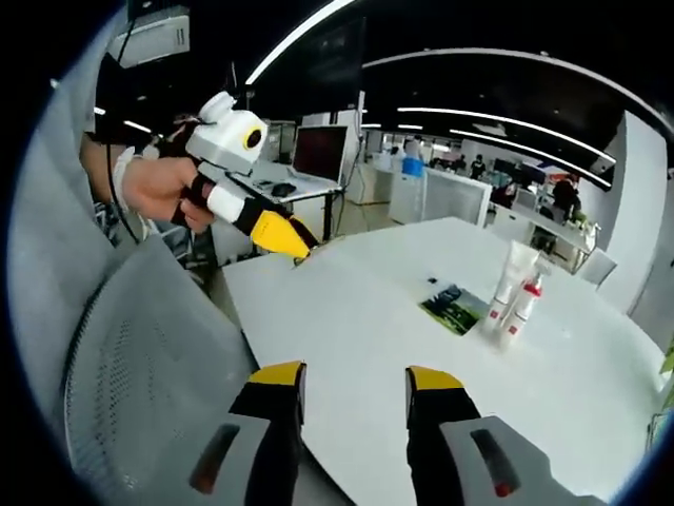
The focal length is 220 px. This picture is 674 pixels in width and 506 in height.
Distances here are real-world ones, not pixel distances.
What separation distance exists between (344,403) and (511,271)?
35.4 centimetres

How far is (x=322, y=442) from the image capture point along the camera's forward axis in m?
0.20

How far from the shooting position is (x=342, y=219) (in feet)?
10.14

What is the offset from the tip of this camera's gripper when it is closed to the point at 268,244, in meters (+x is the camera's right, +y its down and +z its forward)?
(-0.077, -0.072, 0.042)

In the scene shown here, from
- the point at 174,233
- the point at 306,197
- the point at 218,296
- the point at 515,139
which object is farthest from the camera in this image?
the point at 515,139

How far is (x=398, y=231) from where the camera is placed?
0.82 metres

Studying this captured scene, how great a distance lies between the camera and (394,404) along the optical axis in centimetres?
25.3

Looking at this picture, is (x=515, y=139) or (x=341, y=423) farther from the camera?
(x=515, y=139)

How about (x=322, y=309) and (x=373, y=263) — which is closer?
(x=322, y=309)

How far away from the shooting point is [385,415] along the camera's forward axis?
0.777 feet

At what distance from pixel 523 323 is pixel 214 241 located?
6.634ft

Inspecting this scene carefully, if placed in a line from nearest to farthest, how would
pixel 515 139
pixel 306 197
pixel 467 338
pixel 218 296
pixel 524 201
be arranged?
pixel 467 338 < pixel 306 197 < pixel 218 296 < pixel 524 201 < pixel 515 139

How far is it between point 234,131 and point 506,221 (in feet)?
8.09

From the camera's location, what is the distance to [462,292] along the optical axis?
1.615 feet

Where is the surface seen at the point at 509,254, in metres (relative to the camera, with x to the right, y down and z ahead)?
(0.290, -0.018, 0.335)

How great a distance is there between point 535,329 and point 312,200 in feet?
6.62

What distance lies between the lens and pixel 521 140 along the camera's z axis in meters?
3.65

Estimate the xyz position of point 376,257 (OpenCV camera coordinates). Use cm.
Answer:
(7.1, -1.8, 61.6)

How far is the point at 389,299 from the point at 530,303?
11.16 inches

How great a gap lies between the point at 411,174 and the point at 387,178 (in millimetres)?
976

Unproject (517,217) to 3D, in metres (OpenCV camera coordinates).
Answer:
(1.726, -0.484, 1.804)

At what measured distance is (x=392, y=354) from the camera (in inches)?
13.01

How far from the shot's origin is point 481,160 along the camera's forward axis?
4435mm

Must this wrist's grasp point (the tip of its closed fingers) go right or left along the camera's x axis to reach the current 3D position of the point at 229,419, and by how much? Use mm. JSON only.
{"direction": "left", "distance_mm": 53}

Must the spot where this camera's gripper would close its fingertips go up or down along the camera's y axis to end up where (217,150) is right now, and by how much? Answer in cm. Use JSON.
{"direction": "up", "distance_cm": 15.9}

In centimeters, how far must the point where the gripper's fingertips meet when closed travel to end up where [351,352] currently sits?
21.9

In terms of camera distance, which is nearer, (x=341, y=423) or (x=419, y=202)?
(x=341, y=423)
